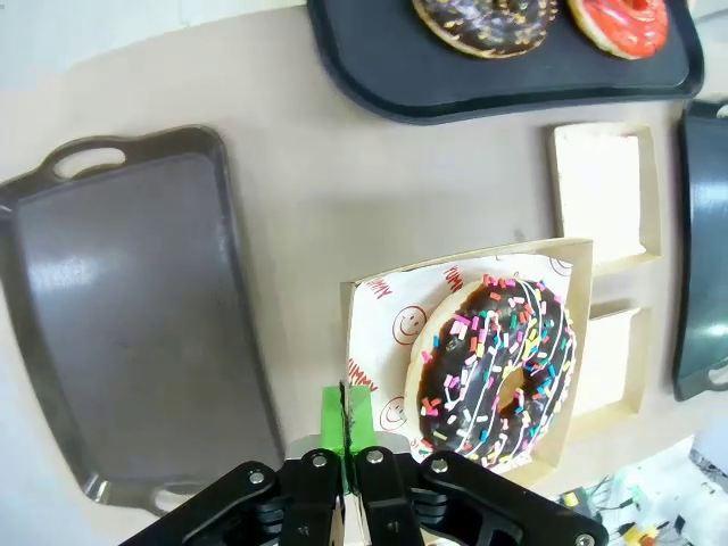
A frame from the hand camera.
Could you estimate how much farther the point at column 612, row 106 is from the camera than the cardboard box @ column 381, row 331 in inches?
The difference in camera distance, the point at column 612, row 106 minus the cardboard box @ column 381, row 331, is 8.0 in.
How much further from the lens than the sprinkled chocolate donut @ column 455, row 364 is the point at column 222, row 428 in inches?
From the camera, the point at column 222, row 428 is more distant than the sprinkled chocolate donut @ column 455, row 364 by 9.6 in.
